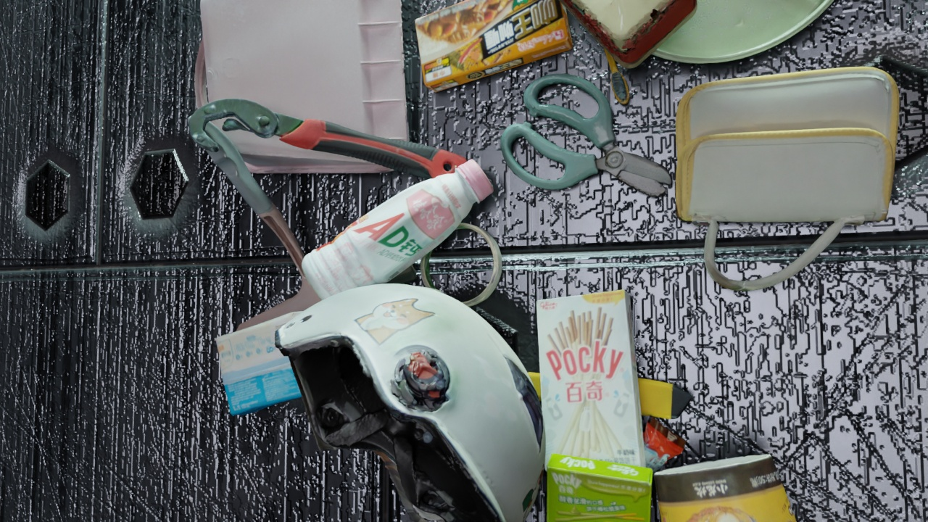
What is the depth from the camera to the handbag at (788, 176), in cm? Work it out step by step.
Edges: (676, 174), (894, 174)
Physical span across the view ≈ 18.0 cm
Apparent span = 894 - 676 = 218 px
Focal length ≈ 670 px
Distance = focal length · physical span / apparent span = 670 · 18.0 / 218 = 55.3 cm
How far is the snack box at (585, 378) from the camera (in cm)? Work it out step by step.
Edges: (585, 294), (595, 459)
Physical span across the view ≈ 14.8 cm
Apparent span = √((595 - 585)² + (459 - 294)²) = 165 px
Distance = focal length · physical span / apparent span = 670 · 14.8 / 165 = 60.1 cm
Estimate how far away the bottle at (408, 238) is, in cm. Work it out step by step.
Edges: (314, 291), (485, 173)
Physical span across the view ≈ 20.4 cm
Apparent span = √((485 - 314)² + (291 - 173)²) = 208 px
Distance = focal length · physical span / apparent span = 670 · 20.4 / 208 = 65.7 cm
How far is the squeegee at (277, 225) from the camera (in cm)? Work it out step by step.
Edges: (194, 114), (246, 328)
Physical span across the view ≈ 23.5 cm
Apparent span = √((246 - 194)² + (328 - 114)²) = 220 px
Distance = focal length · physical span / apparent span = 670 · 23.5 / 220 = 71.6 cm
